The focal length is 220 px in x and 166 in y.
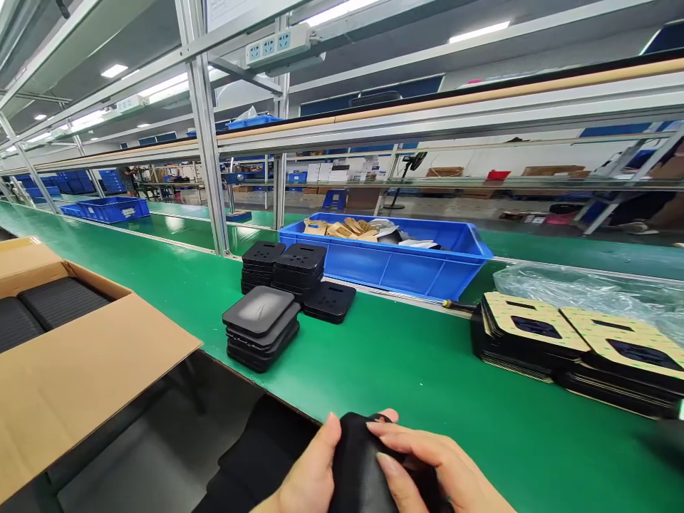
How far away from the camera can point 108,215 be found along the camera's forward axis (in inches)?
41.44

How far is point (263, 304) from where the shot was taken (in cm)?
39.7

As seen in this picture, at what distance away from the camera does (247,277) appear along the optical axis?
20.79 inches

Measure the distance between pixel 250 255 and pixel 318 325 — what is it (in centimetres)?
25.8

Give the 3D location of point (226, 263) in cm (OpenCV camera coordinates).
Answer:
(-38.4, 3.4, 71.3)

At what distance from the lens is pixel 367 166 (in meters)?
3.99

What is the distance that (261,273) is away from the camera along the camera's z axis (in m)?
0.52

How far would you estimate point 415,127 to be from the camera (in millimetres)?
728

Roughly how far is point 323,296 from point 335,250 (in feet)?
0.63

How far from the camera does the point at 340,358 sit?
444 millimetres

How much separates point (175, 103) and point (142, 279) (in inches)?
39.64

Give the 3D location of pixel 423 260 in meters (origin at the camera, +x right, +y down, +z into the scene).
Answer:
(0.165, 0.013, 0.649)

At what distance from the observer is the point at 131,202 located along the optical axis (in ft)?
3.73

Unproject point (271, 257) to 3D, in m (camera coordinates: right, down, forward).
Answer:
(-0.160, 0.005, 0.528)

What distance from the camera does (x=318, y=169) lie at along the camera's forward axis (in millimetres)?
4109
